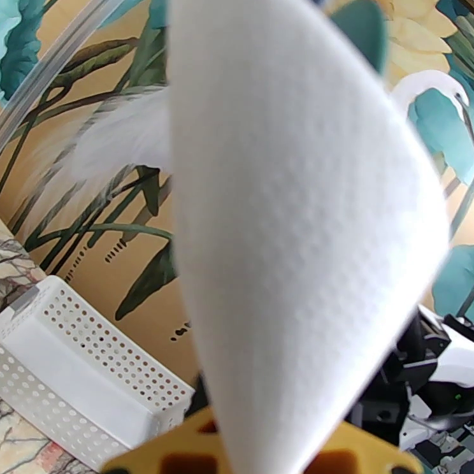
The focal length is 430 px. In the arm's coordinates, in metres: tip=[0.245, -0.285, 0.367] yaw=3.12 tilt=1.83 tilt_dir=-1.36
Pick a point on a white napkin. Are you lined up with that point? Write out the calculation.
White napkin: at (309, 242)
Going straight down, the gripper lands: below the picture
Gap right in the picture ≈ -0.023 m
Gap up in the picture ≈ -0.039 m (as if seen from straight overhead; perspective puts the point's pixel above the landing spot)
Picture right, in the arm's axes = (cos(yaw), sin(yaw)) = (cos(3.12), sin(3.12)) = (-1.000, 0.022)
Picture up, in the arm's axes = (-sin(yaw), cos(yaw)) = (-0.022, -1.000)
Move = gap right × picture right + gap up × picture up = -0.023 × (-1.000, 0.022) + (-0.039) × (-0.022, -1.000) = (0.024, 0.038) m
Goal = tip + move = (0.245, -0.285) + (0.024, 0.038) = (0.269, -0.247) m
Distance to move = √(0.024² + 0.038²) = 0.045 m
Lined up (within 0.02 m)? 0.045 ≥ 0.02, so no
